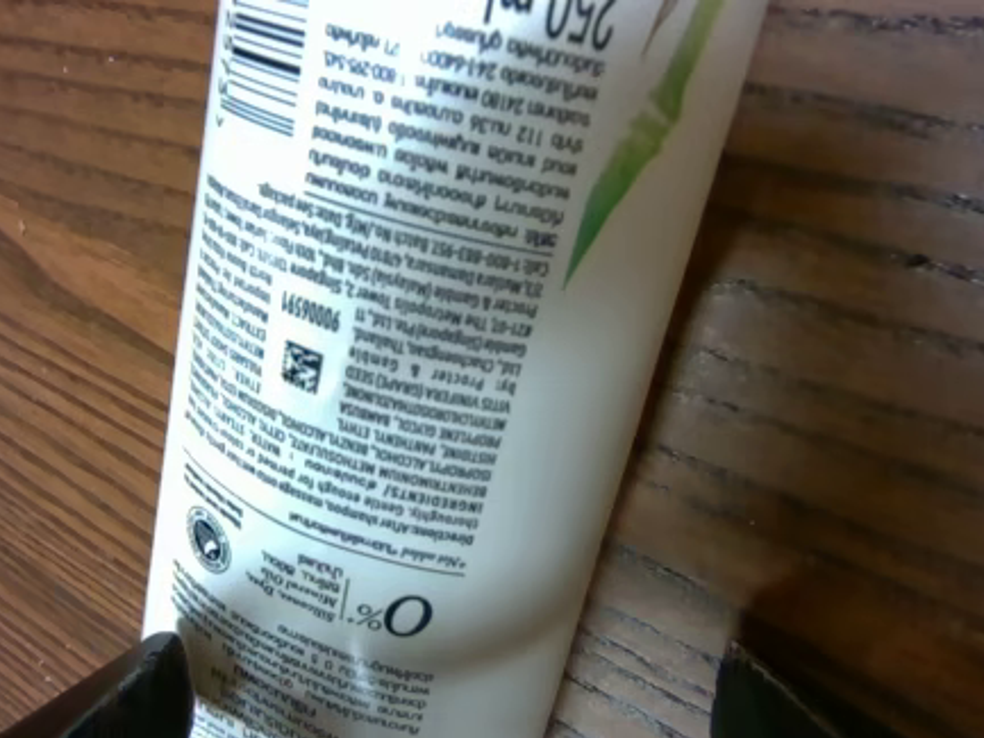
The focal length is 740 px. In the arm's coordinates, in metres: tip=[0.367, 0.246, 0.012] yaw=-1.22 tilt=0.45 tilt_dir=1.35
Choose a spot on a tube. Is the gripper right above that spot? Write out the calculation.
Tube: at (462, 148)
Where the gripper would land: (446, 675)
Offset right in the image: about 0.011 m
Offset up in the image: about 0.061 m
Image right, in the arm's axes = (cos(yaw), sin(yaw)) = (cos(-1.22), sin(-1.22)) = (0.344, -0.939)
Image up, in the arm's axes = (-sin(yaw), cos(yaw)) = (0.939, 0.344)
Move = offset right * image right + offset up * image up = 0.011 * (0.344, -0.939) + 0.061 * (0.939, 0.344) = (0.061, 0.011) m
Target = tip + move = (0.367, 0.246) + (0.061, 0.011) = (0.428, 0.257) m
Distance to move = sqrt(0.061^2 + 0.011^2) = 0.062 m
Lined up (within 0.02 m)? 0.062 >= 0.02, so no
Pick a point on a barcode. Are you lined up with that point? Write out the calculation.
Barcode: at (260, 69)
Where the gripper would land: (446, 675)
Offset right in the image: about -0.007 m
Offset up in the image: about 0.068 m
Image right, in the arm's axes = (cos(yaw), sin(yaw)) = (cos(-1.22), sin(-1.22)) = (0.344, -0.939)
Image up, in the arm's axes = (-sin(yaw), cos(yaw)) = (0.939, 0.344)
Move = offset right * image right + offset up * image up = -0.007 * (0.344, -0.939) + 0.068 * (0.939, 0.344) = (0.061, 0.030) m
Target = tip + move = (0.367, 0.246) + (0.061, 0.030) = (0.428, 0.276) m
Distance to move = sqrt(0.061^2 + 0.030^2) = 0.068 m
Lined up (within 0.02 m)? 0.068 >= 0.02, so no
